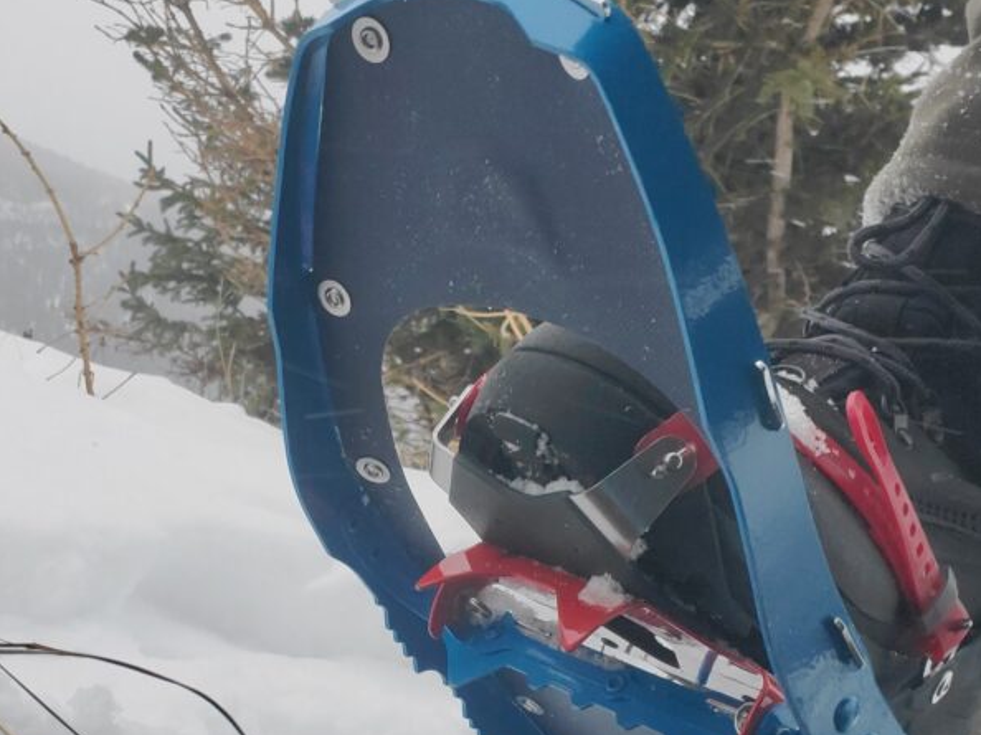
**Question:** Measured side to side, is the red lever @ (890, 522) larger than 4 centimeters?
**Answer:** no

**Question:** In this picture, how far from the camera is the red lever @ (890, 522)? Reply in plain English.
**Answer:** 51.3 centimeters or so.

